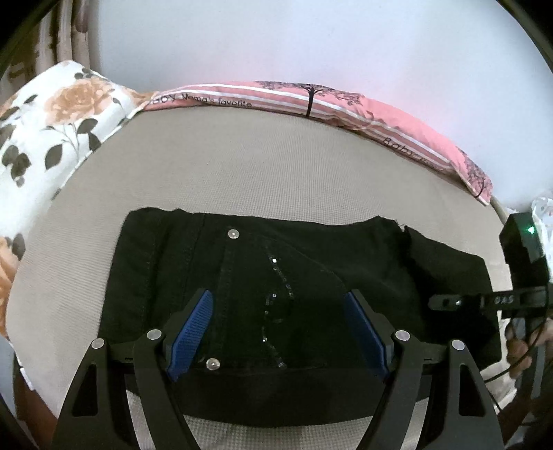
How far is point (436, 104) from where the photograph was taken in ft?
1.392

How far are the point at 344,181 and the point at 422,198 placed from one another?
7.23 inches

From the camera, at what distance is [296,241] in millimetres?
222

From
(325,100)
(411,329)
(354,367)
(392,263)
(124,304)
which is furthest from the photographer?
(325,100)

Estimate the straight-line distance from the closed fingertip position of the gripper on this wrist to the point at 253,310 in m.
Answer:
0.044

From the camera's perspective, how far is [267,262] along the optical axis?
0.182 metres

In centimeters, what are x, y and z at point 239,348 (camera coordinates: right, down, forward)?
(-2.9, 8.7, 14.3)

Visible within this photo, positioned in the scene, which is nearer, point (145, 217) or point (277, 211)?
point (145, 217)

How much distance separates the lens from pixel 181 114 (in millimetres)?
368

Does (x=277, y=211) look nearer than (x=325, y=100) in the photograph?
Yes

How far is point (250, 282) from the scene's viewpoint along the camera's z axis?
170mm

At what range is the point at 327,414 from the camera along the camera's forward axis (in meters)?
0.119

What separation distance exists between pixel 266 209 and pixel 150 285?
0.161m

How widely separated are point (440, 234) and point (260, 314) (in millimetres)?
342

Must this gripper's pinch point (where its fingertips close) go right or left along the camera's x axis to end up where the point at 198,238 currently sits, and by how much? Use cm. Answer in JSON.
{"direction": "left", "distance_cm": 6.8}

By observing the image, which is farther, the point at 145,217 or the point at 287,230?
the point at 287,230

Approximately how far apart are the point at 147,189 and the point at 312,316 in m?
0.257

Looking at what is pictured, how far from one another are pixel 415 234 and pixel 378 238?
66 mm

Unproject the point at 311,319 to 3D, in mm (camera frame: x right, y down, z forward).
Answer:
(28, 73, 170)

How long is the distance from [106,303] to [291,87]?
0.471 meters

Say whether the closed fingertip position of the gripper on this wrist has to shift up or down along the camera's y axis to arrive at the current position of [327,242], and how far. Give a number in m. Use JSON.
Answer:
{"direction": "up", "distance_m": 0.025}

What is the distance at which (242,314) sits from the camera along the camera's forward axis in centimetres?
15.7

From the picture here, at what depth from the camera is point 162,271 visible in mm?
149

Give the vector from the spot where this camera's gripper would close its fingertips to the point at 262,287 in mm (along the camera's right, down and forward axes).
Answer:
(-12, 9, 41)

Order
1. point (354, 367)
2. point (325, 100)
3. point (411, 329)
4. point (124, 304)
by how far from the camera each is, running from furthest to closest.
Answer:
1. point (325, 100)
2. point (411, 329)
3. point (354, 367)
4. point (124, 304)

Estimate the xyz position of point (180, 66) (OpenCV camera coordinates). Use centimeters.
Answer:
(-30.8, -52.5, 46.0)

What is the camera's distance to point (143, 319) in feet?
0.405
